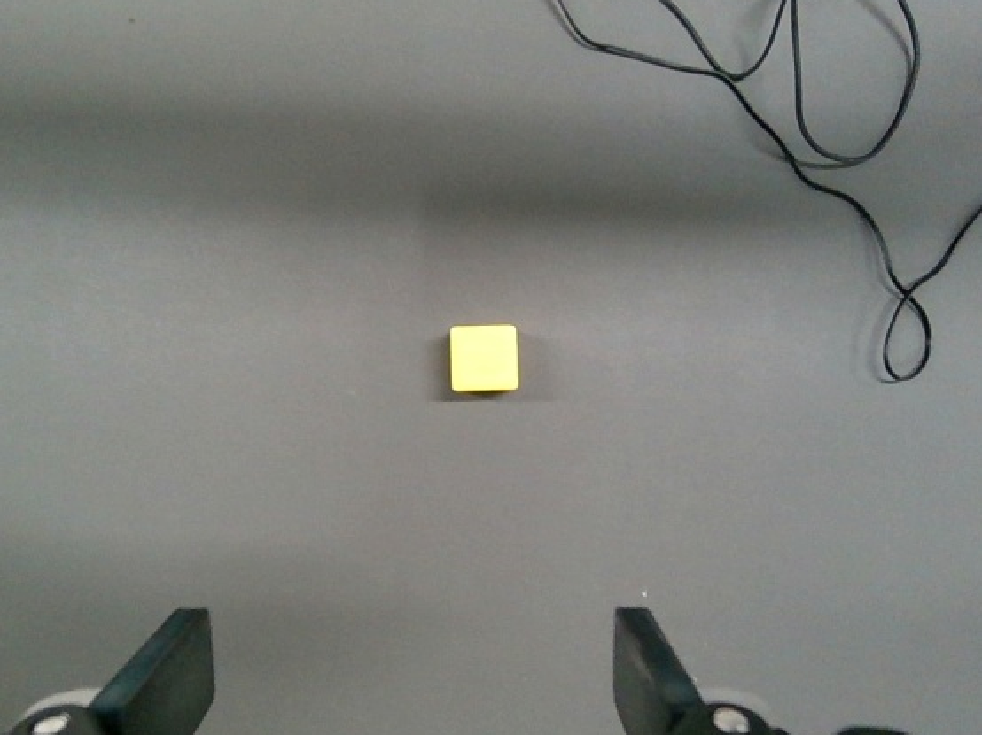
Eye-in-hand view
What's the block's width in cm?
5.1 cm.
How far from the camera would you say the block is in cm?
53.0 cm.
